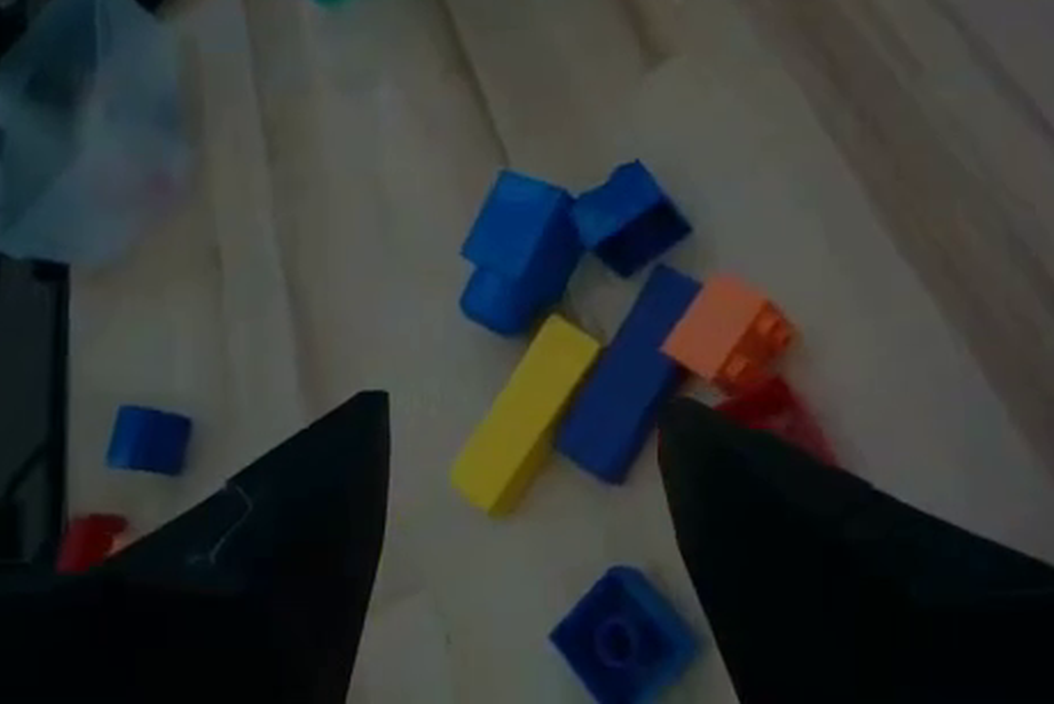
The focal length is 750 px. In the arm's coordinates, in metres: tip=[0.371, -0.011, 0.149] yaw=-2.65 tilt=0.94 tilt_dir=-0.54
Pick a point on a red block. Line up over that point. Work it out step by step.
Red block: at (768, 409)
Where the gripper would land: (788, 521)
Offset right in the image ~ 0.004 m
Offset up in the image ~ 0.029 m
Image right, in the arm's axes = (cos(yaw), sin(yaw)) = (cos(-2.65), sin(-2.65)) = (-0.882, -0.472)
Image up, in the arm's axes = (-sin(yaw), cos(yaw)) = (0.472, -0.882)
Move = offset right * image right + offset up * image up = 0.004 * (-0.882, -0.472) + 0.029 * (0.472, -0.882) = (0.010, -0.027) m
New position = tip + move = (0.371, -0.011) + (0.010, -0.027) = (0.381, -0.038) m
Distance to move = sqrt(0.010**2 + (-0.027)**2) = 0.029 m
Lined up to begin with (within 0.02 m)? 0.029 >= 0.02, so no
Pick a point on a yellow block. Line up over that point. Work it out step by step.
Yellow block: at (509, 448)
Where the gripper would land: (788, 521)
Offset right in the image ~ -0.088 m
Offset up in the image ~ 0.030 m
Image right, in the arm's axes = (cos(yaw), sin(yaw)) = (cos(-2.65), sin(-2.65)) = (-0.882, -0.472)
Image up, in the arm's axes = (-sin(yaw), cos(yaw)) = (0.472, -0.882)
Move = offset right * image right + offset up * image up = -0.088 * (-0.882, -0.472) + 0.030 * (0.472, -0.882) = (0.092, 0.015) m
New position = tip + move = (0.371, -0.011) + (0.092, 0.015) = (0.463, 0.004) m
Distance to move = sqrt(0.092**2 + 0.015**2) = 0.093 m
Lined up to begin with (within 0.02 m)? 0.093 >= 0.02, so no
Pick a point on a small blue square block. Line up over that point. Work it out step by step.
Small blue square block: at (152, 432)
Where the gripper would land: (788, 521)
Offset right in the image ~ -0.291 m
Offset up in the image ~ 0.058 m
Image right, in the arm's axes = (cos(yaw), sin(yaw)) = (cos(-2.65), sin(-2.65)) = (-0.882, -0.472)
Image up, in the arm's axes = (-sin(yaw), cos(yaw)) = (0.472, -0.882)
Move = offset right * image right + offset up * image up = -0.291 * (-0.882, -0.472) + 0.058 * (0.472, -0.882) = (0.284, 0.086) m
New position = tip + move = (0.371, -0.011) + (0.284, 0.086) = (0.655, 0.075) m
Distance to move = sqrt(0.284**2 + 0.086**2) = 0.297 m
Lined up to begin with (within 0.02 m)? 0.297 >= 0.02, so no
